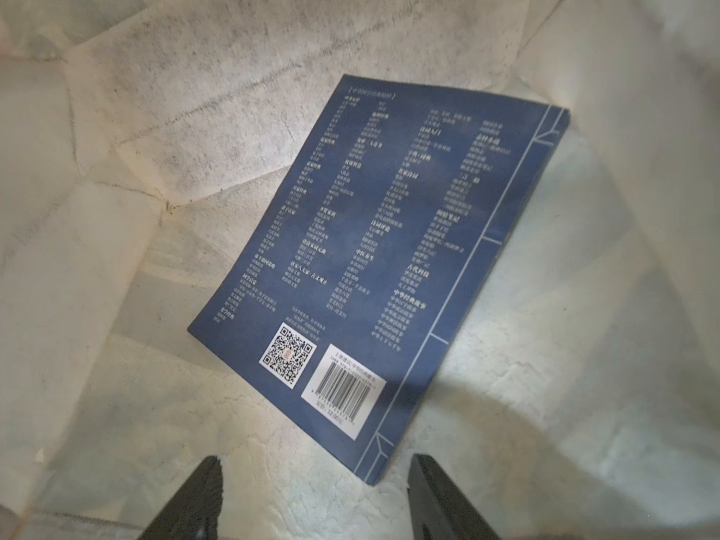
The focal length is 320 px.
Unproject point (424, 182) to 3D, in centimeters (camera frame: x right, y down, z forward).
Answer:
(3.3, -4.3, 17.8)

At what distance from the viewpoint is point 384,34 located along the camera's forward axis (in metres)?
0.18

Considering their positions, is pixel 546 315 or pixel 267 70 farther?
pixel 267 70

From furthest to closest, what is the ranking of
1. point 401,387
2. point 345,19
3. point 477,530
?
point 345,19, point 401,387, point 477,530

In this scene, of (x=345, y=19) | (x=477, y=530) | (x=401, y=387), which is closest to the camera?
(x=477, y=530)

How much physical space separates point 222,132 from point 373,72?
10.0 cm

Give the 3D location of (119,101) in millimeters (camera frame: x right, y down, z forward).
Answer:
(-143, -93, 175)

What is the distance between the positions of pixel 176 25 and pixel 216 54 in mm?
21

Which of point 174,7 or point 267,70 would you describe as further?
point 267,70

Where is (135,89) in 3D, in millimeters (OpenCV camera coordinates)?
(-130, -97, 172)

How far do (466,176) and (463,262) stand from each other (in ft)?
0.14

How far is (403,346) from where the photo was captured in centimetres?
15.2

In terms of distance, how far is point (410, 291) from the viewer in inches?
6.30

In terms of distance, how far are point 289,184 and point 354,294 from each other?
0.09 m

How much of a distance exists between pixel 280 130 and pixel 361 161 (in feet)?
0.20

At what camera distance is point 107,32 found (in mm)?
150

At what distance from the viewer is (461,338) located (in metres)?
0.15

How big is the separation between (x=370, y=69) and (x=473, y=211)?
3.87 inches

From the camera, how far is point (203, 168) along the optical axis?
0.22 m

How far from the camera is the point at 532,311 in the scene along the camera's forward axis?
0.15 meters

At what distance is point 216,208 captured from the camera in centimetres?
22.5

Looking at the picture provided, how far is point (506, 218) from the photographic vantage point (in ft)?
0.53

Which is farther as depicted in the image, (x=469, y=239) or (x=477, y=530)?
(x=469, y=239)
